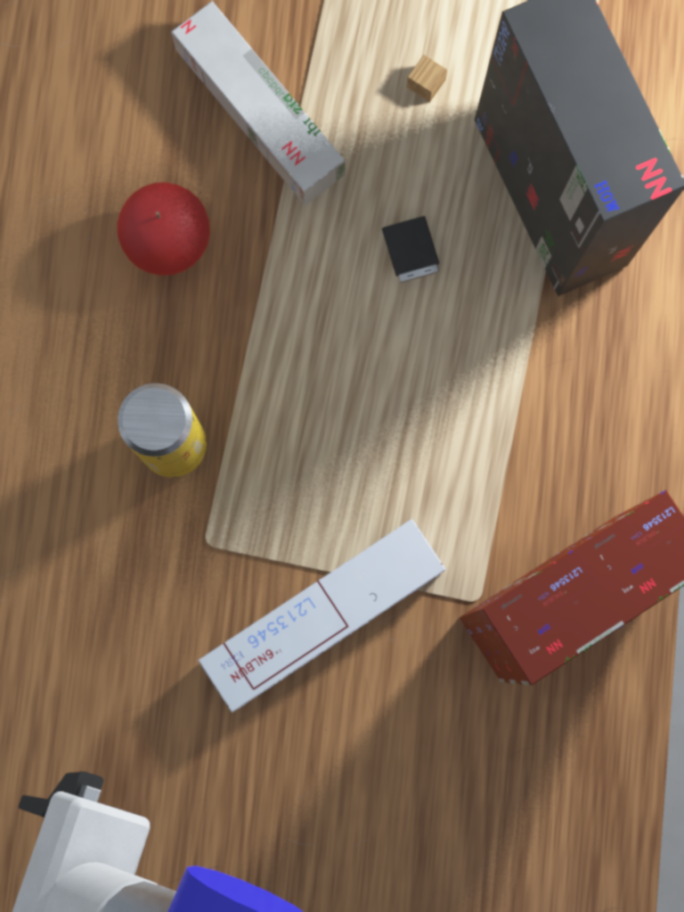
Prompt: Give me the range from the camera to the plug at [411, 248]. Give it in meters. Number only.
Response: 1.25

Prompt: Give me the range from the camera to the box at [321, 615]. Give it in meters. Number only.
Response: 1.18

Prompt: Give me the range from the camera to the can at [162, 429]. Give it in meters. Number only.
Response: 1.10

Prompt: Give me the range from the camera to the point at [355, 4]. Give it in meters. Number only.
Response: 1.28

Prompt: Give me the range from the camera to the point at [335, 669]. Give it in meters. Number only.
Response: 1.22

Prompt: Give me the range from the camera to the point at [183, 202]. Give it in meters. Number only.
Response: 1.20

